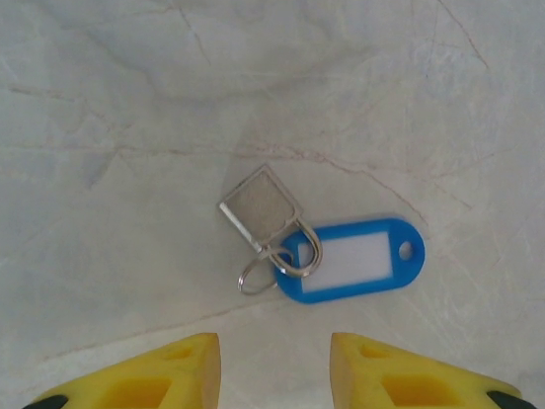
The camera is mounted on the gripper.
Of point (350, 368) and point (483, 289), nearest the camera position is point (350, 368).
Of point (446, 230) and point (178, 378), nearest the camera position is point (178, 378).
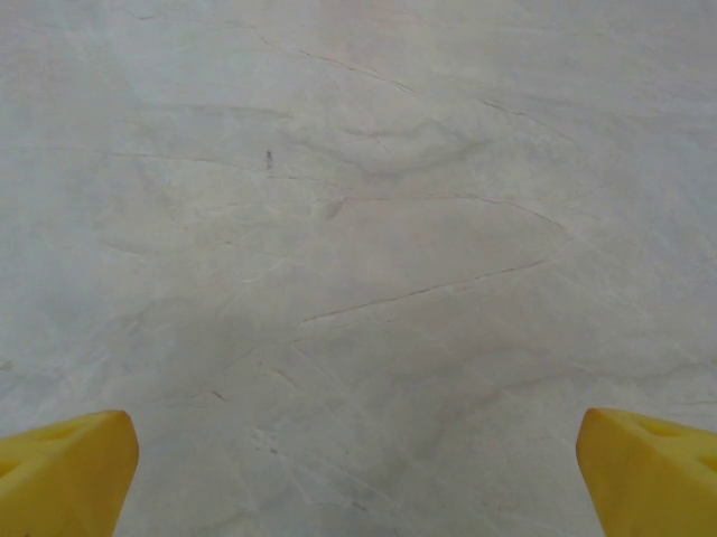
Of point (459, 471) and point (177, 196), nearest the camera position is point (459, 471).
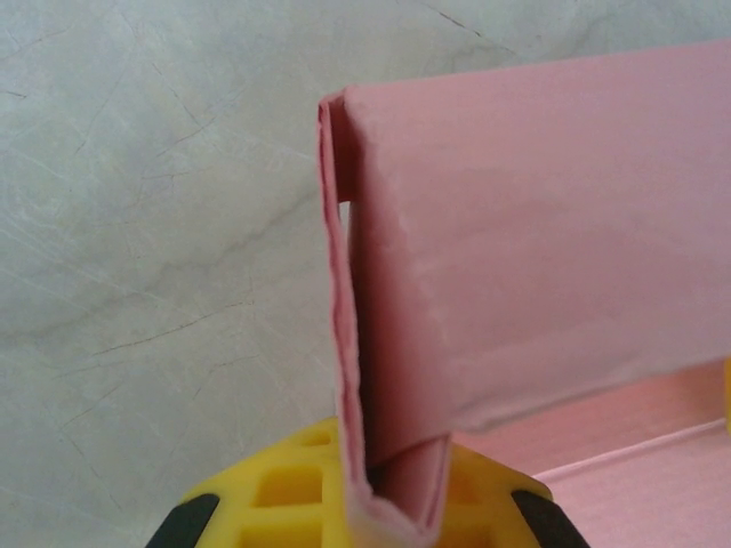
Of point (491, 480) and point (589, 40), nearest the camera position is point (491, 480).
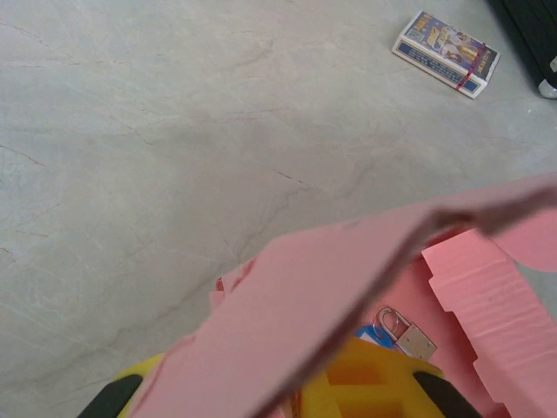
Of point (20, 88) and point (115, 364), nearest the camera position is point (115, 364).
